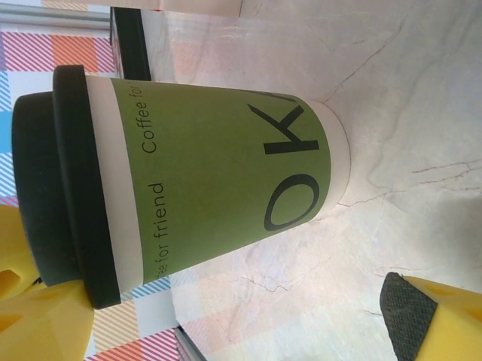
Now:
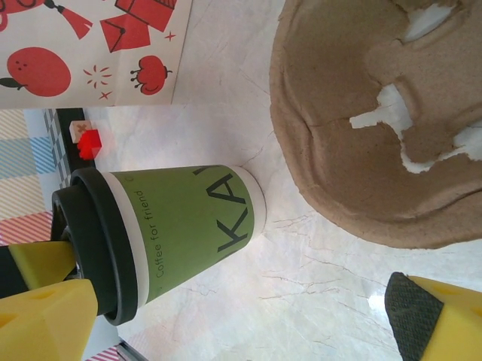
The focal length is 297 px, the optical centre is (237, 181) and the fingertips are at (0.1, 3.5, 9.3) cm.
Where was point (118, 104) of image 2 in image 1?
[165, 8]
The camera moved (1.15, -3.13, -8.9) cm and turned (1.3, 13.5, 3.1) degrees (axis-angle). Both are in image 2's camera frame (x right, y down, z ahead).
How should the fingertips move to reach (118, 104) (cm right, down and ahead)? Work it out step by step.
Match in image 1: (165, 8)
Lens distortion: small
With the camera's turn undone = (165, 8) rotated by (-1.3, -13.5, -3.1) degrees = (76, 7)
Disparity in y = 7 - 104 = -97 px
Pixels from centre = 7 - 181 = -174 px
Depth = (focal length × move down - pixels from centre × move ahead) / disparity = (297 × (-3.13) - (-174) × (-8.9)) / (-97) = (-929.61 - 1548.6) / (-97) = -2478.21 / (-97) = 25.5 cm
Right of the camera = (x - centre x) × depth / focal length = (118 - 237) × 25.5 / 297 = -10.2 cm
Down from the camera = (y - centre y) × depth / focal length = (104 - 181) × 25.5 / 297 = -6.6 cm
Offset = (right, down, depth) - fingertips = (-10.2, -6.6, 25.5) - (0.1, 3.5, 9.3) = (-10.3, -10.1, 16.2) cm
Between the fingers? no
